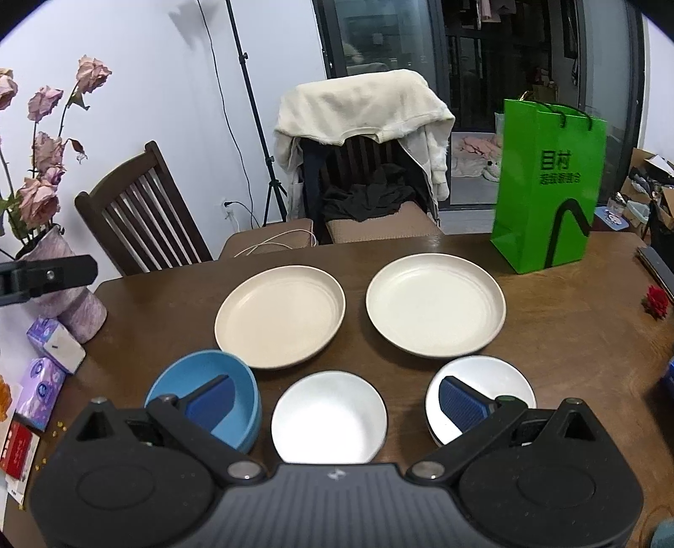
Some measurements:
Given the brown table at pixel <569, 328> and pixel <160, 75>, return the one closer to the camera.
a) the brown table at pixel <569, 328> b) pixel <160, 75>
Answer: a
From the camera's point of view, which is nearer: pixel <229, 250> or pixel <437, 330>?
a) pixel <437, 330> b) pixel <229, 250>
Answer: a
Which is nearer to us in this shot, the green paper bag at pixel <547, 185> or pixel <440, 213>?
a) the green paper bag at pixel <547, 185> b) pixel <440, 213>
Answer: a
Give me the range from the camera to pixel <259, 173>.
a) 94.8 cm b) 151.9 cm c) 59.2 cm
Answer: b
Compare pixel <484, 115> with pixel <360, 297>: which one is closer to the camera?
a) pixel <360, 297> b) pixel <484, 115>
Answer: a
